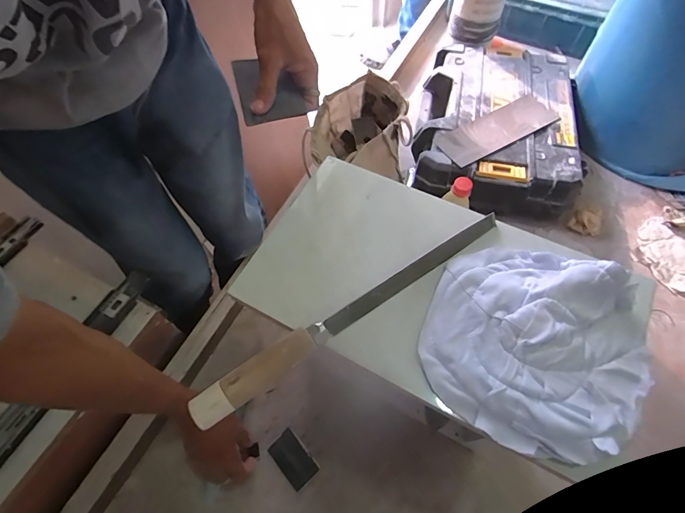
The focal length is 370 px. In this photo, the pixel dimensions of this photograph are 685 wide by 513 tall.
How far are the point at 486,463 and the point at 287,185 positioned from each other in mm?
887

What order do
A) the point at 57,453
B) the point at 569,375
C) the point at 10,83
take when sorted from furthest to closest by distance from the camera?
the point at 57,453 → the point at 10,83 → the point at 569,375

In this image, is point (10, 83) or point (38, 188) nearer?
point (10, 83)

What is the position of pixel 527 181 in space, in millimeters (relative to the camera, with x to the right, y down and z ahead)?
(347, -142, 696)

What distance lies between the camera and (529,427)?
27.6 cm

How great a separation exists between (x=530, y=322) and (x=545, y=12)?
112.3 cm

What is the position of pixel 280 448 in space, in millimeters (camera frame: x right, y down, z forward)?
(-97, 298, 578)

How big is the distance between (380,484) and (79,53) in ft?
2.07

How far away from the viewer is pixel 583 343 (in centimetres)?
30.6

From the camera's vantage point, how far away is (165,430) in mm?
598

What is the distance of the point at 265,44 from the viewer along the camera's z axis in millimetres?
401

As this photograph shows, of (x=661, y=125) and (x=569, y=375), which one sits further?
(x=661, y=125)

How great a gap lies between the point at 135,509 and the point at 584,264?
676mm

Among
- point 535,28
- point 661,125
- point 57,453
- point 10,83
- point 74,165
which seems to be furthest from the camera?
point 535,28

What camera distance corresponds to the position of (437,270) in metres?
0.35

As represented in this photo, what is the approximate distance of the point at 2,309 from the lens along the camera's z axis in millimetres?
247

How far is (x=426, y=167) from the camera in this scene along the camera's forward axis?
0.73 meters

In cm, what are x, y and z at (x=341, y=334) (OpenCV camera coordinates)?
(-0.1, 6.9, 32.9)

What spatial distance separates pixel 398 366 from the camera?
31.3 centimetres

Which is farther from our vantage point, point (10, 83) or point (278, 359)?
point (278, 359)

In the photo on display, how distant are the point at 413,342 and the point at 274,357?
1.232ft

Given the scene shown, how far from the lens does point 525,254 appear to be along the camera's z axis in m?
0.35

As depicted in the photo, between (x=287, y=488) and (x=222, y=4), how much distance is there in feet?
3.21
